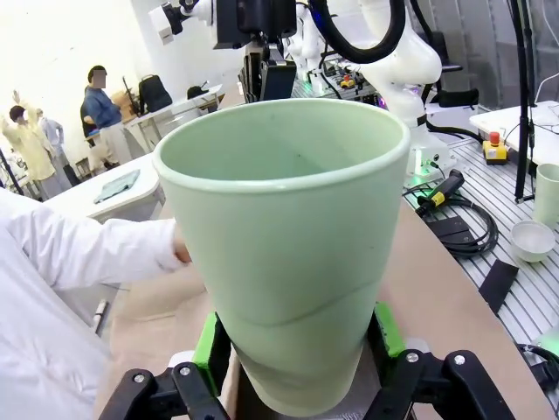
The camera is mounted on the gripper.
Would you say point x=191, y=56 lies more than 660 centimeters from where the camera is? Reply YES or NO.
NO
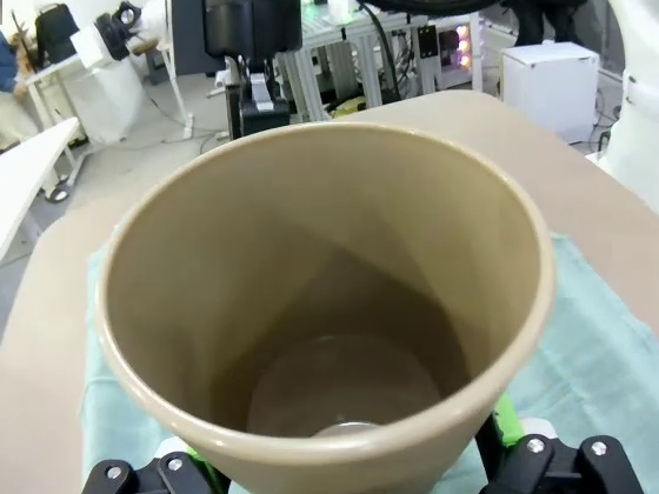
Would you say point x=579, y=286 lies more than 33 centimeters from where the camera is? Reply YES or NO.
NO
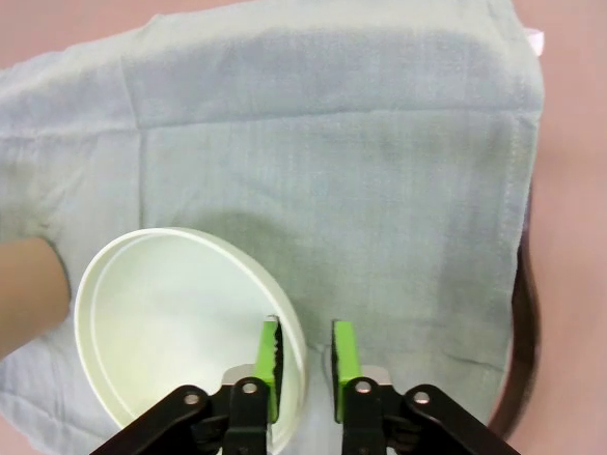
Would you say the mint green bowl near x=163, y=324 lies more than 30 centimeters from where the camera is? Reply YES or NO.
NO
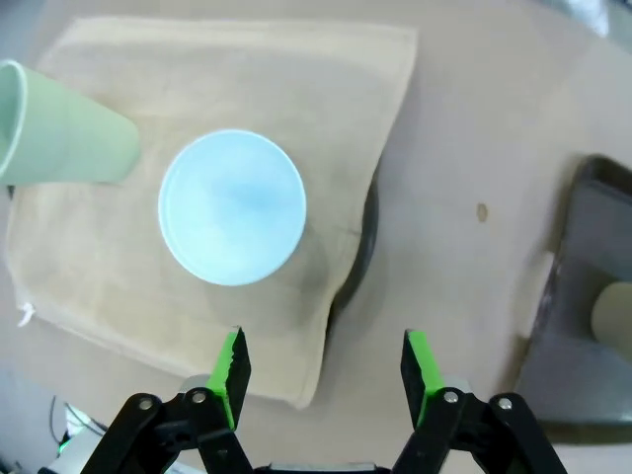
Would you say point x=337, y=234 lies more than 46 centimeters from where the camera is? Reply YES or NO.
NO
